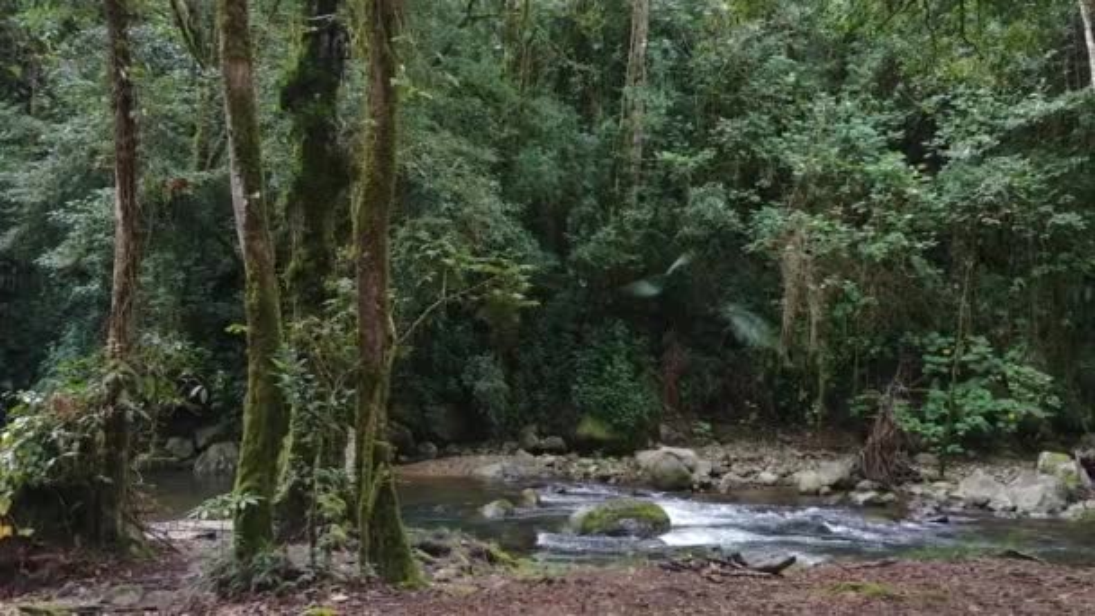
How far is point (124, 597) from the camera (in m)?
6.047
